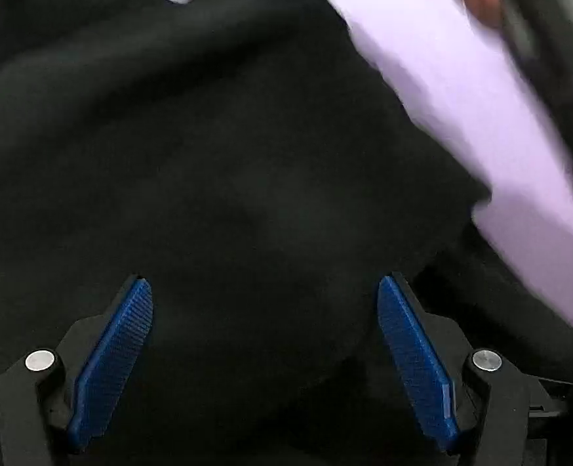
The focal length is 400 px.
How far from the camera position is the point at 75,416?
0.206 feet

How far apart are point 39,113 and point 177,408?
14.9 centimetres

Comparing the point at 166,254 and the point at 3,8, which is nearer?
the point at 166,254

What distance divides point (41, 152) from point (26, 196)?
2.3 centimetres

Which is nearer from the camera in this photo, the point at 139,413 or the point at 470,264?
the point at 139,413

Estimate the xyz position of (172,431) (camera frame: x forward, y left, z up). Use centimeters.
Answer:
(11.8, 3.6, -6.6)

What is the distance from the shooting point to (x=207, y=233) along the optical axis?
0.158m

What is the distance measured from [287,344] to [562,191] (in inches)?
9.00

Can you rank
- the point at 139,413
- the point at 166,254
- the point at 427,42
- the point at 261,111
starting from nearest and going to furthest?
the point at 139,413
the point at 166,254
the point at 261,111
the point at 427,42

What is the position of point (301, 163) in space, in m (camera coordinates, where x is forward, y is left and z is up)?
(0.174, -0.007, 0.030)

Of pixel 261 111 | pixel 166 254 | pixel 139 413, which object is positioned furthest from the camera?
pixel 261 111

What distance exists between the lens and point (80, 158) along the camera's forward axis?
16.8cm

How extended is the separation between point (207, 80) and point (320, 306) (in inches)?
5.03

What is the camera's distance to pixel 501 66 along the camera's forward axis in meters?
0.320

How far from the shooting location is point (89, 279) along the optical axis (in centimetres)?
14.5

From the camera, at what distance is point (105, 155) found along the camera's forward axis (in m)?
0.171

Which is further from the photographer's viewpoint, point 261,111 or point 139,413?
point 261,111

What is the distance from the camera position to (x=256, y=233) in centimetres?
15.8

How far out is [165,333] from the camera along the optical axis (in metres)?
0.134

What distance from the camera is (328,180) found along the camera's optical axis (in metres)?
0.170

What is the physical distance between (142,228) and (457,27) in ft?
1.214

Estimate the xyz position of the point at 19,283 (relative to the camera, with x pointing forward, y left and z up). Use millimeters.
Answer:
(139, 108, -24)

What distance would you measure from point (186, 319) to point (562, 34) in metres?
0.165
